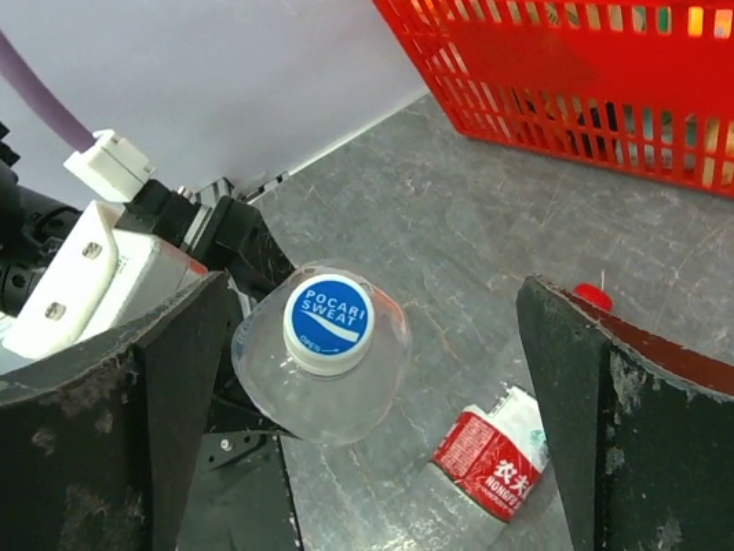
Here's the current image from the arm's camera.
Q: Would a gripper entering from the right border of the photo reach the red basket at (654, 76) sooner than one entering from the left border?
1) yes
2) no
A: 1
Q: If I pad the canvas so the red basket at (654, 76) ends up centred, which side needs no padding, right or left?
1) right
2) left
A: 2
Q: Sweeping sideways from the photo's centre, which direction gets you to the bottle at (489, 460) before you hit the edge, right or left?
1) left
2) right
A: 2
